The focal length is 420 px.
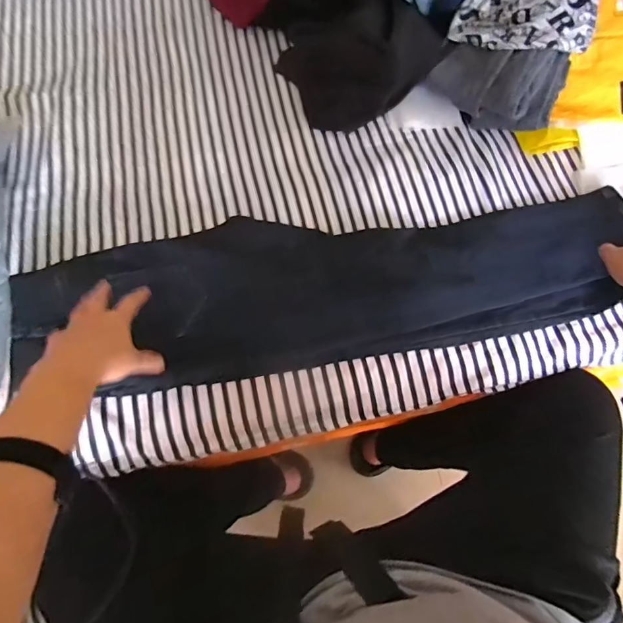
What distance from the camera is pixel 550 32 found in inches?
22.99

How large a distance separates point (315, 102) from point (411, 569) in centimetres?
69.6

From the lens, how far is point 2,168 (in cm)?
69.1

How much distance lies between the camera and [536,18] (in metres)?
0.59

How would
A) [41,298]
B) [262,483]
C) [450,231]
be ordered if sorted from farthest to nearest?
[262,483], [450,231], [41,298]

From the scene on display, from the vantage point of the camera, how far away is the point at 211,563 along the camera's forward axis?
26.40 inches

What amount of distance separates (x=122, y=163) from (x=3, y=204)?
0.625ft

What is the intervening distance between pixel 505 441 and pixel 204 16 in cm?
91.9

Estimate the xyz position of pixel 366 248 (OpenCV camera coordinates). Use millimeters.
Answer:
(87, -104, 651)

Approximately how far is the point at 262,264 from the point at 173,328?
15.5cm

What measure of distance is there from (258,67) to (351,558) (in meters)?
0.78

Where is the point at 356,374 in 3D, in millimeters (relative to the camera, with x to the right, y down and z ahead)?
(63, 81, 611)

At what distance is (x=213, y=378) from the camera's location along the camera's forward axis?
0.60 m

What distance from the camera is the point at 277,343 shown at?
61.5 centimetres

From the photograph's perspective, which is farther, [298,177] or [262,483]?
[262,483]

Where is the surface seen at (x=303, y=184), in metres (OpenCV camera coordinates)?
(-0.013, -0.217, 0.681)

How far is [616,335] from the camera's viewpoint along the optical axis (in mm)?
624

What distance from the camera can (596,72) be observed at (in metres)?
0.66

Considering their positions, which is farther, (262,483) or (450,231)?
(262,483)

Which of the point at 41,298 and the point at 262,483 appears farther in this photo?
the point at 262,483

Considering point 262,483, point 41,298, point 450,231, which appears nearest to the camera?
point 41,298

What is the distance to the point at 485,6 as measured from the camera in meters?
0.63

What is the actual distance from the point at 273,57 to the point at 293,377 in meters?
0.59
